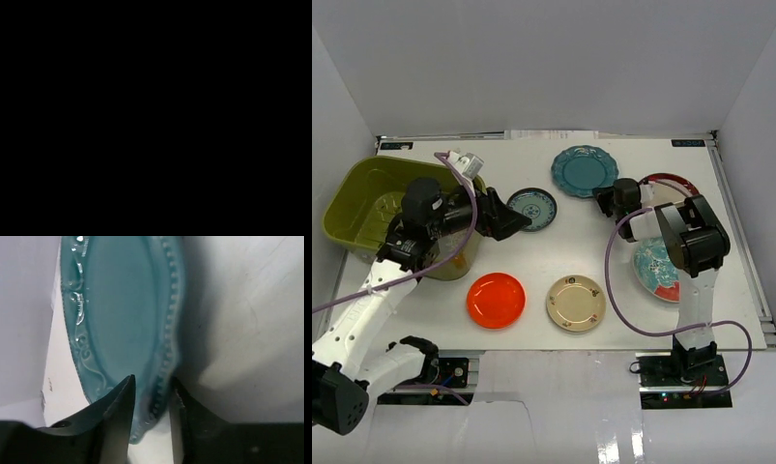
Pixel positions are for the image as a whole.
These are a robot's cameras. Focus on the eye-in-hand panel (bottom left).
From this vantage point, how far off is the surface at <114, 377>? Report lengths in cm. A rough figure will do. 21
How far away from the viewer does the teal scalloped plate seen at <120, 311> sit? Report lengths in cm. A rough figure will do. 19
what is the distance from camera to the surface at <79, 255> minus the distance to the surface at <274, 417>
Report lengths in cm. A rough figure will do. 12
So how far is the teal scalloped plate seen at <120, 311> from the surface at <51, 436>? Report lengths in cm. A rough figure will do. 15
